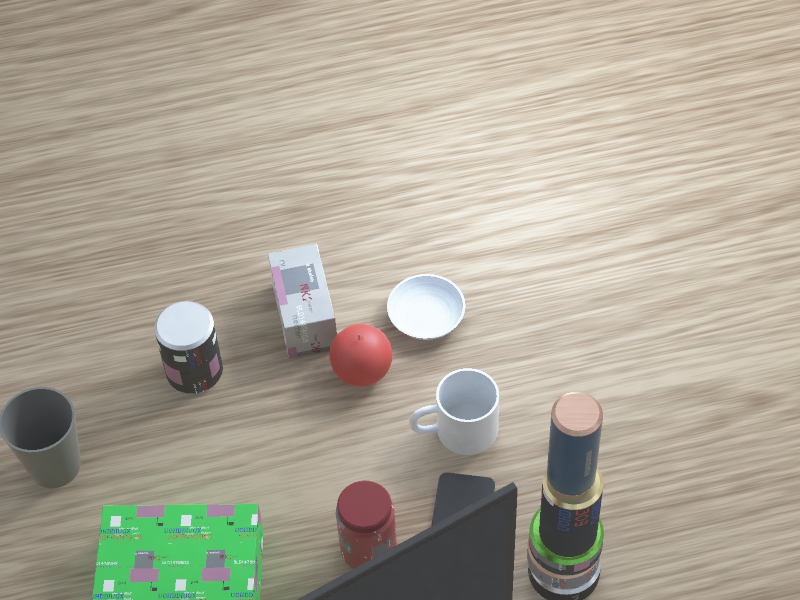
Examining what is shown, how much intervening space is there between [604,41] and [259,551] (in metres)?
0.963

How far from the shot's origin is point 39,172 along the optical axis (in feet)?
8.077

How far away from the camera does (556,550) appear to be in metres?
1.965

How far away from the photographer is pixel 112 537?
6.728 feet

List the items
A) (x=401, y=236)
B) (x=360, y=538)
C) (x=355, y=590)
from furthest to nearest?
(x=401, y=236), (x=360, y=538), (x=355, y=590)

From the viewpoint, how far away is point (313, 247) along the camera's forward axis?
2.281 meters

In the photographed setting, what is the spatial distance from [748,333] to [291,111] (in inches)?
28.67

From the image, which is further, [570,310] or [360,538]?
[570,310]

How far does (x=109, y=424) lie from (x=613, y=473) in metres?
0.639

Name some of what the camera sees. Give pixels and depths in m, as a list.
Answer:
- can [188, 347]: 2.153 m

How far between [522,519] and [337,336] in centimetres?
33.0

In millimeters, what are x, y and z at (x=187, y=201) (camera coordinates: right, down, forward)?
(-295, -137, 2423)

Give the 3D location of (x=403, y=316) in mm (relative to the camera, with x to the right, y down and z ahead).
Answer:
(5, 22, 2294)

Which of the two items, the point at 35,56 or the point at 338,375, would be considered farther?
the point at 35,56

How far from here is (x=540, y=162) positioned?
2443 millimetres

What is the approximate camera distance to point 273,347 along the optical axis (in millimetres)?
2279

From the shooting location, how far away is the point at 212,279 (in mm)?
2345

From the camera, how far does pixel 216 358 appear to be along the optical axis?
221.3 centimetres
